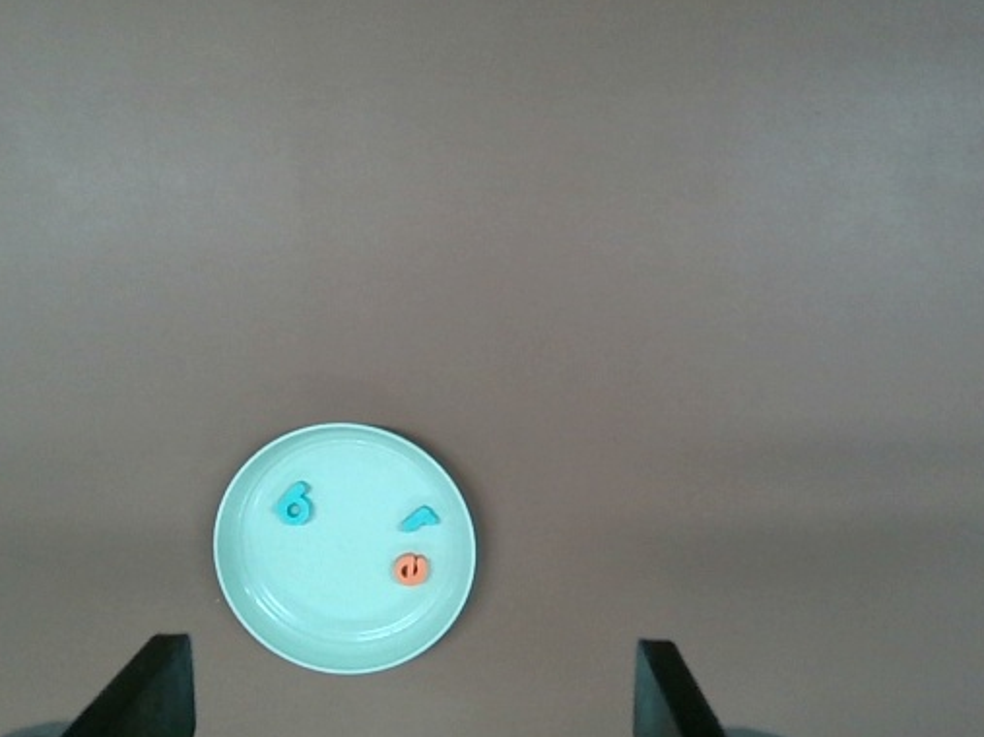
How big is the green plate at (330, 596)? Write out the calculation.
True size ≈ 19.8 cm
Edges: (214, 548), (476, 548)
Size in pixels = 476 - 214 = 262 px
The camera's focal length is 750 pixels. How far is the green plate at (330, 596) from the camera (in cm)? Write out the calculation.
Distance = focal length * true size / size in pixels = 750 * 19.8 / 262 = 56.7 cm
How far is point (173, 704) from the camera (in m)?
0.141
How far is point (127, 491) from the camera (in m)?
0.588
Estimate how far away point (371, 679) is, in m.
0.605
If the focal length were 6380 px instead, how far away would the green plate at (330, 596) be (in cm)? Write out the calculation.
Distance = focal length * true size / size in pixels = 6380 * 19.8 / 262 = 482.2 cm
